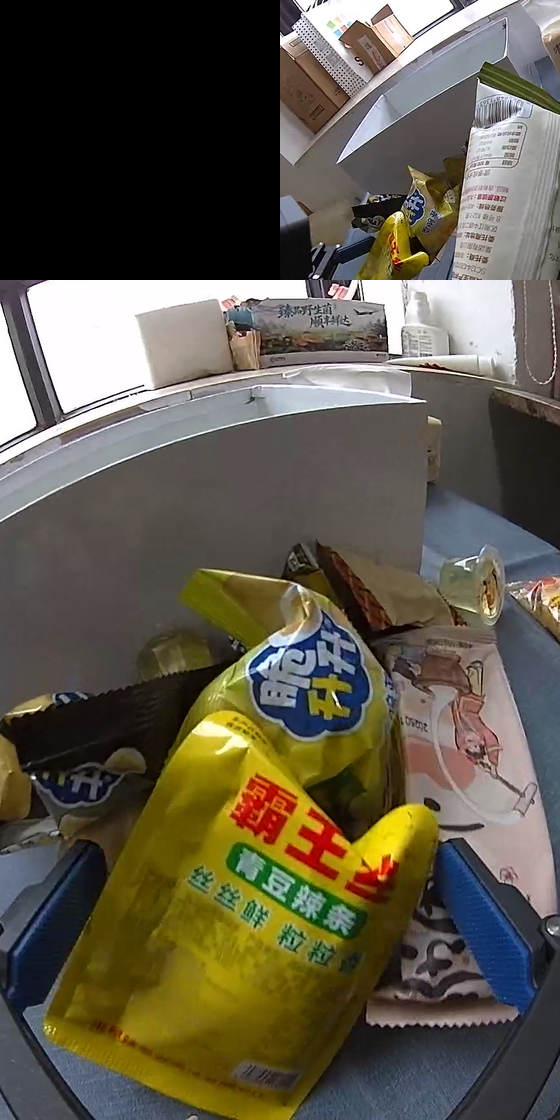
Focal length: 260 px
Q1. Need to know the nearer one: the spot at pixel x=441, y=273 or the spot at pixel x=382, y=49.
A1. spot at pixel x=441, y=273

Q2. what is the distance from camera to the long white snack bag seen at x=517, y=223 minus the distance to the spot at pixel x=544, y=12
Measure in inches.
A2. -10.7

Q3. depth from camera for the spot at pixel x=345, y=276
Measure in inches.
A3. 15.2

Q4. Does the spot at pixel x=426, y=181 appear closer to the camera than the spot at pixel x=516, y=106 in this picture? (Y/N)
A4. N.

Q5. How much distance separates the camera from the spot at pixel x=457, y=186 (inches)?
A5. 11.2

